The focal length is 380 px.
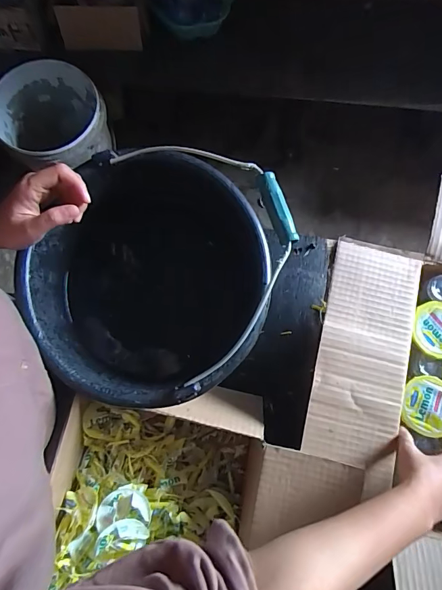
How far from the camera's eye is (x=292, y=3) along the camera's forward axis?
998 millimetres

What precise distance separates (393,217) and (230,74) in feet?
2.450

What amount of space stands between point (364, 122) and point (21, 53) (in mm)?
1132

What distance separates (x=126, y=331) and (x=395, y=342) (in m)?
0.428

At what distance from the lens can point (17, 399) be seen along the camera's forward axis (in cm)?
30.4

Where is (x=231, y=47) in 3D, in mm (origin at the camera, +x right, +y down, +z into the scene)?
(32, -759, 1154)

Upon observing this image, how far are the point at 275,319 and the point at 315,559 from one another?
35.9 cm

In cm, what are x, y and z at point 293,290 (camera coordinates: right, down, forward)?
(12.1, -0.7, 62.7)

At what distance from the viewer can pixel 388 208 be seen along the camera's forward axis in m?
1.371

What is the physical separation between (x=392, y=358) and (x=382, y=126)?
1.121 meters

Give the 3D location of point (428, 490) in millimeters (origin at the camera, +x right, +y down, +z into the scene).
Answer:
(202, 191, 367)

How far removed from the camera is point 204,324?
675 millimetres

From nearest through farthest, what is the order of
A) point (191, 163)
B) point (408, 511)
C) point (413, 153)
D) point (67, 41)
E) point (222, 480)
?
1. point (408, 511)
2. point (191, 163)
3. point (222, 480)
4. point (67, 41)
5. point (413, 153)

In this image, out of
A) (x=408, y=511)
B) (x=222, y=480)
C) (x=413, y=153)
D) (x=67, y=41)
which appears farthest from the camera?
(x=413, y=153)

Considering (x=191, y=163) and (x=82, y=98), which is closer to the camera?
(x=191, y=163)

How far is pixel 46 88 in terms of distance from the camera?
1.163 meters

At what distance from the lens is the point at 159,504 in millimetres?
485

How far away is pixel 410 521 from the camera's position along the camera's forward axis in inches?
13.57

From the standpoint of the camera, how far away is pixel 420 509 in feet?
1.159

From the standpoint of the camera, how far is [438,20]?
3.075 feet

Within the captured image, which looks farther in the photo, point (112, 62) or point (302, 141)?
point (302, 141)

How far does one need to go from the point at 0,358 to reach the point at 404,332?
45.4cm

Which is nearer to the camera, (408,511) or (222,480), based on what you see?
(408,511)
